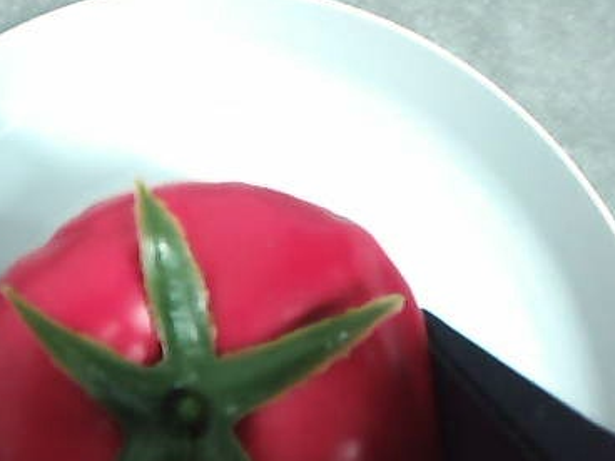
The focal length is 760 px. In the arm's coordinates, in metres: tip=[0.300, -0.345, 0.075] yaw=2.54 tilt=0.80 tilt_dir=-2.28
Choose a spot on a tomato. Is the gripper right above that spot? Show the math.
Tomato: at (198, 423)
Where the gripper would land: (205, 336)
Offset right in the picture ≈ -0.002 m
Offset up in the picture ≈ -0.015 m
Picture right, in the arm's axes = (cos(yaw), sin(yaw)) = (cos(2.54), sin(2.54)) = (-0.824, 0.566)
Picture up, in the arm's axes = (-sin(yaw), cos(yaw)) = (-0.566, -0.824)
Move = offset right × picture right + offset up × picture up = -0.002 × (-0.824, 0.566) + (-0.015) × (-0.566, -0.824) = (0.010, 0.011) m
Target = tip + move = (0.300, -0.345) + (0.010, 0.011) = (0.310, -0.334) m
Length of the move = √(0.010² + 0.011²) = 0.015 m
Lined up (within 0.02 m)? 0.015 < 0.02, so yes
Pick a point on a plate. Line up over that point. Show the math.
Plate: at (321, 89)
Where the gripper would land: (205, 336)
Offset right in the picture ≈ 0.035 m
Offset up in the picture ≈ 0.071 m
Picture right, in the arm's axes = (cos(yaw), sin(yaw)) = (cos(2.54), sin(2.54)) = (-0.824, 0.566)
Picture up, in the arm's axes = (-sin(yaw), cos(yaw)) = (-0.566, -0.824)
Move = offset right × picture right + offset up × picture up = 0.035 × (-0.824, 0.566) + 0.071 × (-0.566, -0.824) = (-0.069, -0.039) m
Target = tip + move = (0.300, -0.345) + (-0.069, -0.039) = (0.231, -0.384) m
Length of the move = √((-0.069)² + (-0.039)²) = 0.079 m
Lined up already (within 0.02 m)? 0.079 ≥ 0.02, so no
